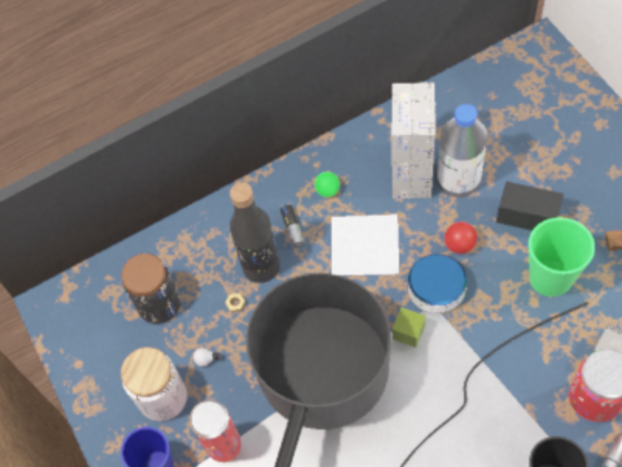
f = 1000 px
How far does the jar near [151, 289] lie from the point of view of this shot? Round it. Don't use digits.
Answer: One hundred forty-four centimetres
The cup near [559, 253] is how far from the camera? Round it. Don't use digits.
Answer: One hundred fifty-two centimetres
Which has the lower depth value, the surface at [594, 397] or the surface at [380, 38]?
Answer: The surface at [594, 397]
How far is the jar near [151, 289] to the cup near [559, 253]? Round it. Don't use digits.
Answer: Sixty centimetres
Say the depth of the surface at [346, 334]. Round it. Don't use digits.
Answer: One hundred fifty-one centimetres
Next: the surface at [62, 439] or the surface at [334, 266], which is closer to the camera?
Answer: The surface at [334, 266]
The surface at [190, 100] to the surface at [62, 439], how far? Round it. Don't use digits.
Answer: Seventy-six centimetres
